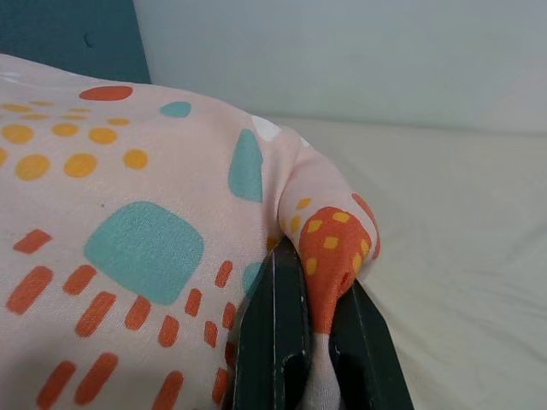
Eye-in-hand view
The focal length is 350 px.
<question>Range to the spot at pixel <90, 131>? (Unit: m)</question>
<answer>0.093</answer>
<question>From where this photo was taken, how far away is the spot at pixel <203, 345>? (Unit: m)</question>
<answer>0.073</answer>
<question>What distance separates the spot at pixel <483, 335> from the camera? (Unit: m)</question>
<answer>0.394</answer>
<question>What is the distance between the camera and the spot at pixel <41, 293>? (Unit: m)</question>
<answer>0.065</answer>
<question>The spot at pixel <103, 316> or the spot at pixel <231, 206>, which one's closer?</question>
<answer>spot at pixel <103, 316></answer>
